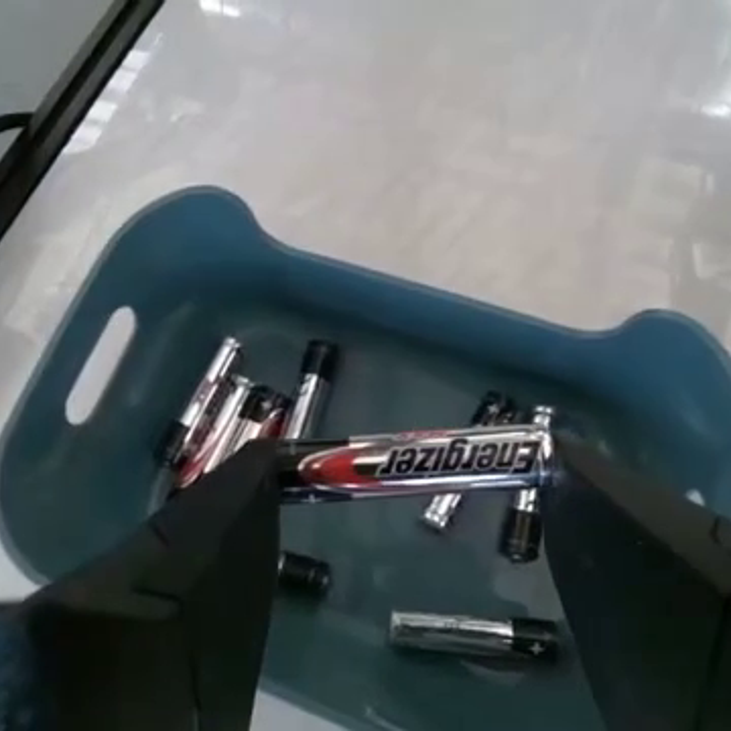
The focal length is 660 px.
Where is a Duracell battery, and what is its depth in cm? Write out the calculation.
Location: (518, 638)
Endpoints: (388, 628), (558, 642)
Size in pixels = √((558 − 388)² + (642 − 628)²) = 171 px
Actual size ≈ 4.4 cm
Depth = focal length × actual size / size in pixels = 660 × 4.4 / 171 = 17.0 cm
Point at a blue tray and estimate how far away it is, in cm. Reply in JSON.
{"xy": [212, 283], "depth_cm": 20.1}
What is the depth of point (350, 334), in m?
0.21
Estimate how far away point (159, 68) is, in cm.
27.2
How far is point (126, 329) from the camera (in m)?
0.20
